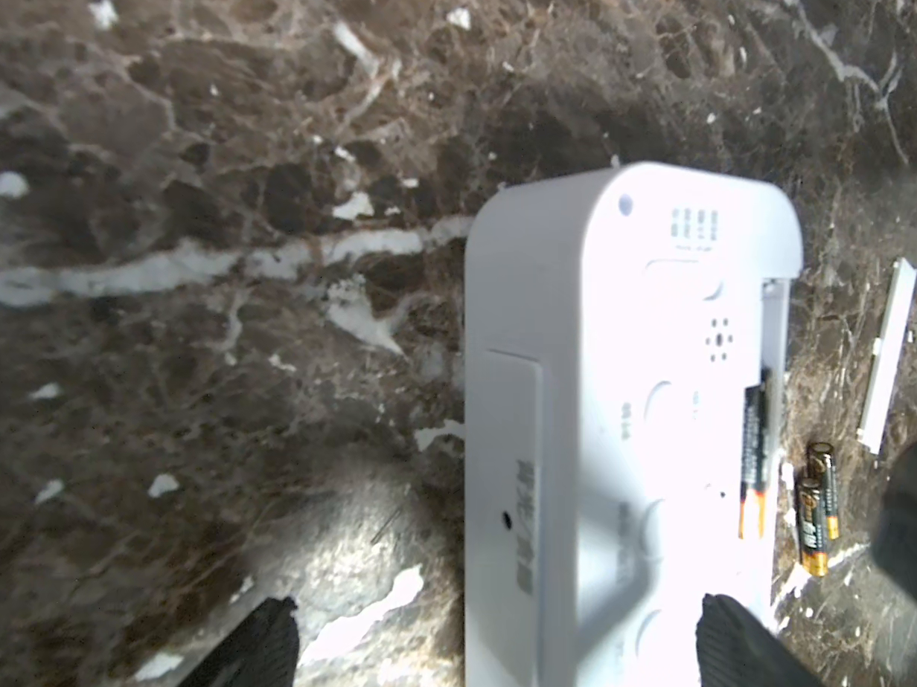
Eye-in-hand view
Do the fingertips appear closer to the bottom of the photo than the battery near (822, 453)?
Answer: Yes.
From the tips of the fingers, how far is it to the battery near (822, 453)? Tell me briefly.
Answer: Something like 20.1 cm.
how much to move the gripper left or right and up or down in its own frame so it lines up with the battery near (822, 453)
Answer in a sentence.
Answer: It's 15.2 cm to the right and 6.0 cm down.
